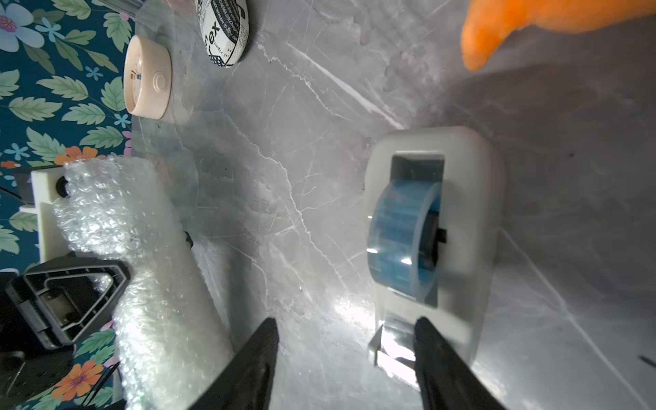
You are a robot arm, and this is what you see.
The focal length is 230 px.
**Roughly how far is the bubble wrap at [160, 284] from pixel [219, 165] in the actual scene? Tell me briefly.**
The vector from the bubble wrap at [160, 284] to pixel [219, 165] has a length of 6.0 in.

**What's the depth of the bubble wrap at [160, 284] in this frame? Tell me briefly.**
The z-distance from the camera to the bubble wrap at [160, 284] is 7.7 in.

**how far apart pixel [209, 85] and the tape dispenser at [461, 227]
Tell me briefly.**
The distance of pixel [209, 85] from the tape dispenser at [461, 227] is about 14.2 in.

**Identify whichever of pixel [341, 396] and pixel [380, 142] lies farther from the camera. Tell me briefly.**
Measured from the camera, the farther of pixel [341, 396] and pixel [380, 142] is pixel [341, 396].

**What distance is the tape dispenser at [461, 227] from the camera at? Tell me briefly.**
The camera is separated from the tape dispenser at [461, 227] by 3.5 in.

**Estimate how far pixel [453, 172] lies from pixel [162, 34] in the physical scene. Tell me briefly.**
The estimated distance from pixel [453, 172] to pixel [162, 34] is 23.3 in.

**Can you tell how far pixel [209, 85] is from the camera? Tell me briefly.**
Looking through the camera, pixel [209, 85] is about 12.6 in away.

